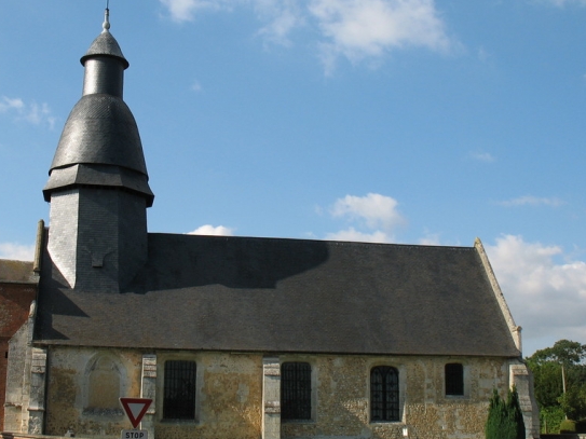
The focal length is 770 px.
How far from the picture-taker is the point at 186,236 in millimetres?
28336

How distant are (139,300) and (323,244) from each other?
24.9 feet

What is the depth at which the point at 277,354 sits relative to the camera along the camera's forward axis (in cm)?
2483

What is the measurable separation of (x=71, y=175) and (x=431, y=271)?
1365 cm

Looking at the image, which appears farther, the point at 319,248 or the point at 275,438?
the point at 319,248

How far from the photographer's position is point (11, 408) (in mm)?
23834

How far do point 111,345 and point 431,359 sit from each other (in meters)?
10.4

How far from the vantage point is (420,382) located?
25.7m

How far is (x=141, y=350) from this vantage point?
24091 millimetres

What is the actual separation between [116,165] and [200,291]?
17.1 feet

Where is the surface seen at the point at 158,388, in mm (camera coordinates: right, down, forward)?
(-4230, 5308, 24119)

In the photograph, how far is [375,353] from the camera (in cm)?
2523

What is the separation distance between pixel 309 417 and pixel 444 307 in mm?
6443

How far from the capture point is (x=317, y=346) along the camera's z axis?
2509cm

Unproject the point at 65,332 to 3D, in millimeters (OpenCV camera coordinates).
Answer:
(-7065, 3518, 23722)

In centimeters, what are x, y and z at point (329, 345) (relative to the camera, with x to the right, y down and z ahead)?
(119, 411, 2521)

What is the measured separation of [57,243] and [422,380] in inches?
515

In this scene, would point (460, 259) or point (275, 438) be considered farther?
point (460, 259)

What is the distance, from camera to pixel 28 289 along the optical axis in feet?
83.4

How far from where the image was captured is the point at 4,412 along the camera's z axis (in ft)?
79.0
